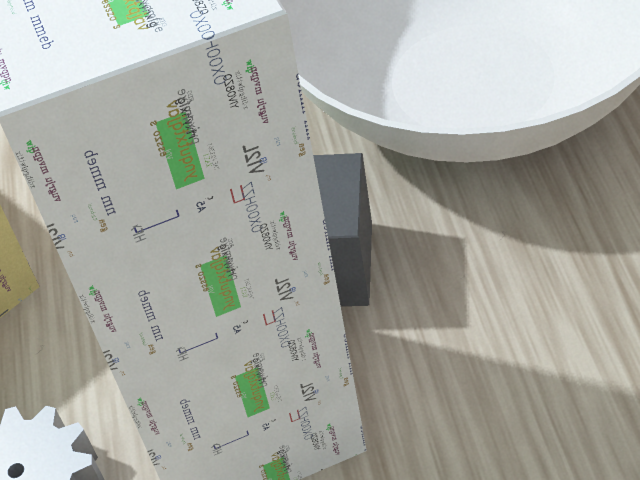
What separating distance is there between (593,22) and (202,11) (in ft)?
0.974

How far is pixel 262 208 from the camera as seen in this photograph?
321 mm

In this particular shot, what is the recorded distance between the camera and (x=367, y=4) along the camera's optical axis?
558 mm

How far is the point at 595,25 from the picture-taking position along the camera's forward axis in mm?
535

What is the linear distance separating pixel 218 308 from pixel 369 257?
143 millimetres

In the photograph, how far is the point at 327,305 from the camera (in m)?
0.361

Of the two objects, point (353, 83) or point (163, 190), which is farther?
point (353, 83)

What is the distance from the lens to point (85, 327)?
48.0cm

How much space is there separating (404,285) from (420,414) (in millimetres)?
59

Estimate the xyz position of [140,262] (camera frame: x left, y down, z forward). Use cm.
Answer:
(4.7, 0.6, 31.7)

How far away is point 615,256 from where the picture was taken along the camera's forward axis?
0.470 m

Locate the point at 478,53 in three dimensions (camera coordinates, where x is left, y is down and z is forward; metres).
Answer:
(-0.071, -0.083, 0.548)

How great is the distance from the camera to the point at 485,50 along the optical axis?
548 mm

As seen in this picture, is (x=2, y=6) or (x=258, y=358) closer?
(x=2, y=6)

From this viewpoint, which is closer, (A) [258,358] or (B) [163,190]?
(B) [163,190]

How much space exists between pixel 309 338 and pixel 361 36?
222 mm

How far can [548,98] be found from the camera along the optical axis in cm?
52.4

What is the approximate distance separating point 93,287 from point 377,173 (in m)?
0.217

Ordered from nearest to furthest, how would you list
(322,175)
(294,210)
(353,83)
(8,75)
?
(8,75)
(294,210)
(322,175)
(353,83)

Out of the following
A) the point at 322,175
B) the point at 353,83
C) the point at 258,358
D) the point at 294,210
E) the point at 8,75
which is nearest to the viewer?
the point at 8,75

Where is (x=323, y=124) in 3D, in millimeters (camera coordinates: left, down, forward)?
(-2, -51, 536)

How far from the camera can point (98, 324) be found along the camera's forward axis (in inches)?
12.91

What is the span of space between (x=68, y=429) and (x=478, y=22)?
0.267 metres
